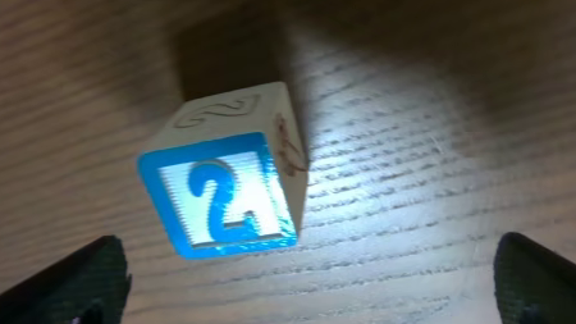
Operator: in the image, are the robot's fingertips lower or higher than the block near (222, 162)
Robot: lower
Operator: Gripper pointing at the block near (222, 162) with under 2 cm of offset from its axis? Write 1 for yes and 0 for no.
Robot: 0
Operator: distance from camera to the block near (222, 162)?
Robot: ~8.5 cm
